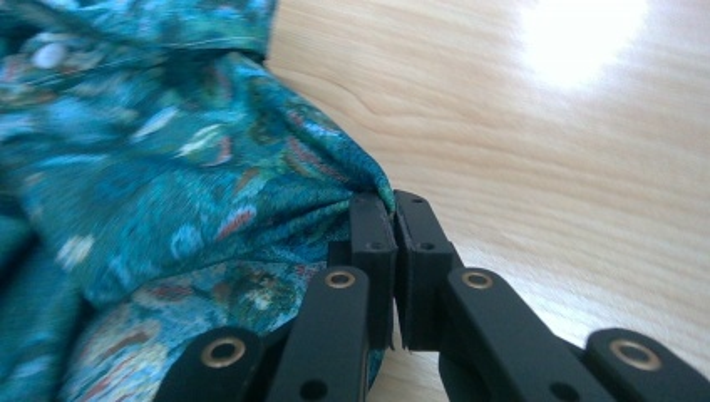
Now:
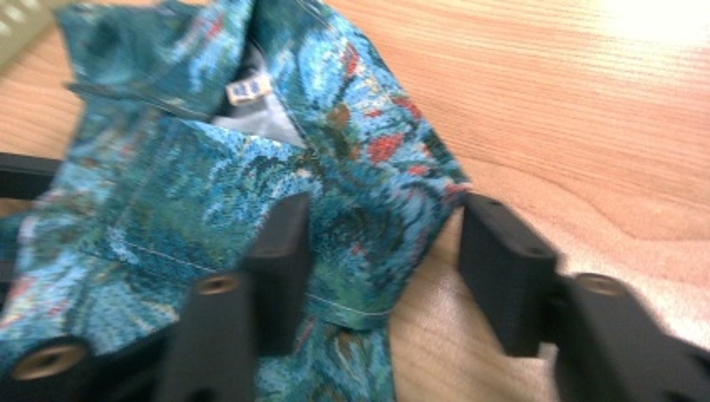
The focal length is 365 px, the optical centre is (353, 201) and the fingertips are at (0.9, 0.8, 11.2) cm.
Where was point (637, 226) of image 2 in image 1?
[378, 109]
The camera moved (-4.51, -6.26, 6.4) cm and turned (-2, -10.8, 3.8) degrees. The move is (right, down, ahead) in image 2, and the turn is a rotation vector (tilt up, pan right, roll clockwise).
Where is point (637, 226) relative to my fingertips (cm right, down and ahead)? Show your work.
Same point in image 1: (378, 109)
Lens distortion: small
Without the rotation = (378, 109) rotated by (2, 10.8, -3.8) degrees = (442, 88)
Shift in x = 442 - 637 = -195 px
Pixels from centre = 442 - 353 = 89 px
Depth = (focal length * move right - pixels from centre * move ahead) / shift = (365 * (-4.51) - 89 * 6.4) / (-195) = (-1646.15 - 569.6) / (-195) = -2215.75 / (-195) = 11.4 cm
Right of the camera = (x - centre x) * depth / focal length = (637 - 353) * 11.4 / 365 = 8.9 cm
Down from the camera = (y - centre y) * depth / focal length = (226 - 201) * 11.4 / 365 = 0.8 cm
Offset = (right, down, depth) - fingertips = (8.9, 0.8, 11.4) - (0.9, 0.8, 11.2) = (8.0, 0.0, 0.2) cm
Would closing now pinch that exact spot? no
